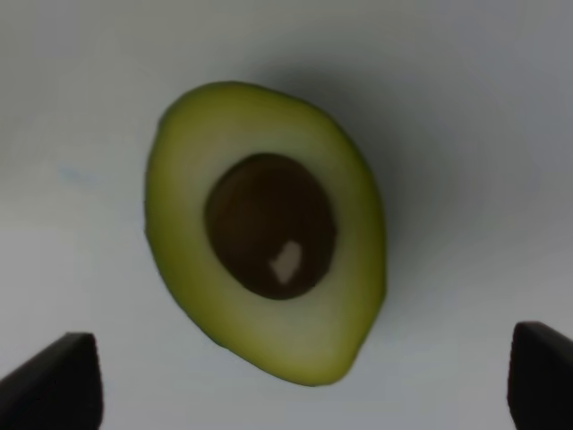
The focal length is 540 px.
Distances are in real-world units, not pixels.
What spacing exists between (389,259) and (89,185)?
11.4 centimetres

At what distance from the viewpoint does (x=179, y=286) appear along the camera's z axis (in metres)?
0.156

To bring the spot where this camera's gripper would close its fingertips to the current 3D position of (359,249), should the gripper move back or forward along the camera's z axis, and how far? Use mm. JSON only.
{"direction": "forward", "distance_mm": 25}

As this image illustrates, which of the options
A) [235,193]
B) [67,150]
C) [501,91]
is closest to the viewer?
[235,193]

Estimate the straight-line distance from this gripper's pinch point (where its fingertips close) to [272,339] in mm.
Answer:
38

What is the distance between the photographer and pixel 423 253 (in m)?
0.187

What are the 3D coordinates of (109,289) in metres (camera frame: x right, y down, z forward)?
(-0.069, 0.028, 0.213)

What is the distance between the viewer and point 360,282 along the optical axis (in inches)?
5.84

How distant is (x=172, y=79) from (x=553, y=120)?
0.126 m

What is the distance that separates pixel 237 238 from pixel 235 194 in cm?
1.2

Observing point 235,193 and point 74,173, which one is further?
point 74,173

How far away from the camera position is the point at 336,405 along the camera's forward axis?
0.680ft

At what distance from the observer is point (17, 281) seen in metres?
0.219

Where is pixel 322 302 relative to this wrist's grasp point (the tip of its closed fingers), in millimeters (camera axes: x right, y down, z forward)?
(6, -7, 31)

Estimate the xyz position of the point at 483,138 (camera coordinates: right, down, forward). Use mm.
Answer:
(64, -26, 175)

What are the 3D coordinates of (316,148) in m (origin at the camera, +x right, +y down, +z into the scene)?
(0.008, -0.019, 0.143)

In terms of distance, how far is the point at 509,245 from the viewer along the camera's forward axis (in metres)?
0.181

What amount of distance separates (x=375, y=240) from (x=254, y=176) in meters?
0.037

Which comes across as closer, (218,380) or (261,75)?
(261,75)

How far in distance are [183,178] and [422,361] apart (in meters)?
0.111

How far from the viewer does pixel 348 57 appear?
6.94 inches

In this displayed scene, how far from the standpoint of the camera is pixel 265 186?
139mm

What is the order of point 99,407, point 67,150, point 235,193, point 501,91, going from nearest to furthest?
point 99,407 < point 235,193 < point 501,91 < point 67,150

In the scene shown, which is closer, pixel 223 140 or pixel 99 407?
pixel 99 407

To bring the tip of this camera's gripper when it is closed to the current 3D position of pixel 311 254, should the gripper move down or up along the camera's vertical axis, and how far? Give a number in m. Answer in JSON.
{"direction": "up", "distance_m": 0.021}

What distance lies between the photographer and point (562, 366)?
9.7 cm

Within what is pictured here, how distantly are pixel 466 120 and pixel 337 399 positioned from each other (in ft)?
0.367
